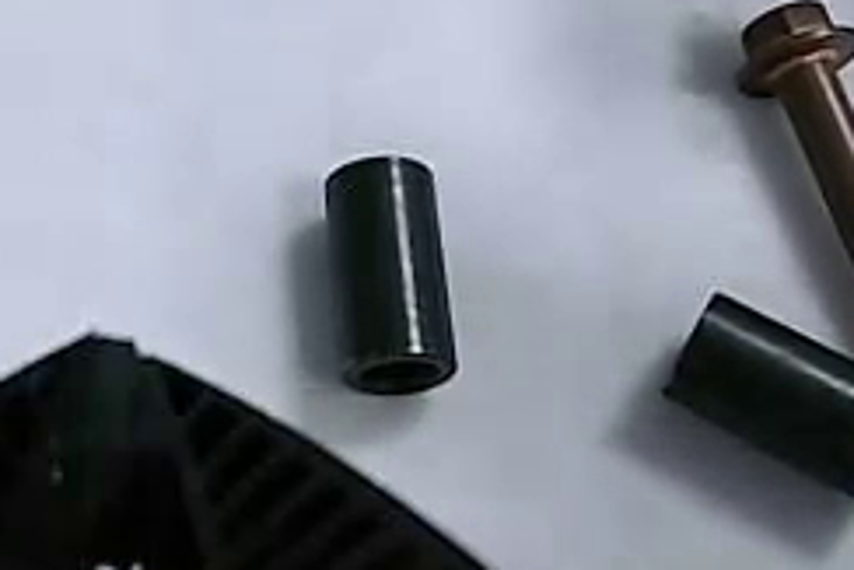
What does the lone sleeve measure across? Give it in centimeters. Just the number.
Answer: 1.7
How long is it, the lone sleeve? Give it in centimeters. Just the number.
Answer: 3.9
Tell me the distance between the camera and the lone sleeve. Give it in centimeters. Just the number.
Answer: 24.7
